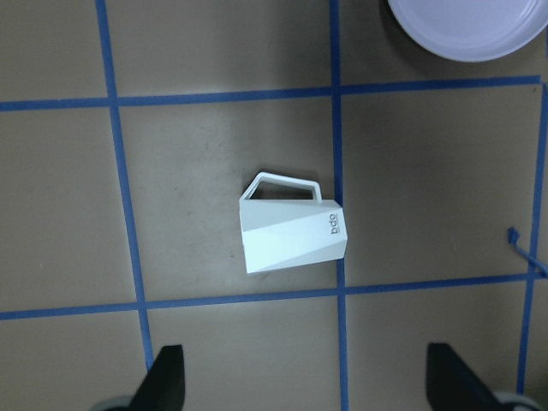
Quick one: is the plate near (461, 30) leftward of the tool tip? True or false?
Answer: false
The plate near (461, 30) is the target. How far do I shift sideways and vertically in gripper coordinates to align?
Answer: You'd move 184 millimetres to the right and 217 millimetres up.
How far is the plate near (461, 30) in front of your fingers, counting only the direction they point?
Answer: Looks like 282 millimetres.
